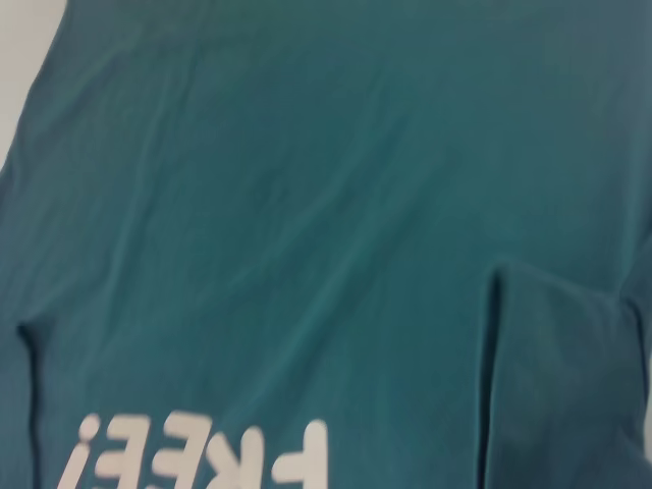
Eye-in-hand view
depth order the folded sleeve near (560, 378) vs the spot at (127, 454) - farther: spot at (127, 454)
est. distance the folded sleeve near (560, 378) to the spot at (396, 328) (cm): 8.3
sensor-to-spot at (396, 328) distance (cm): 32.3
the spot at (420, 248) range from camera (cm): 34.1
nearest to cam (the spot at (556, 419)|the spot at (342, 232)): spot at (556, 419)
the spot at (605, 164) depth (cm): 32.4
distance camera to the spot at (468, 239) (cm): 33.4
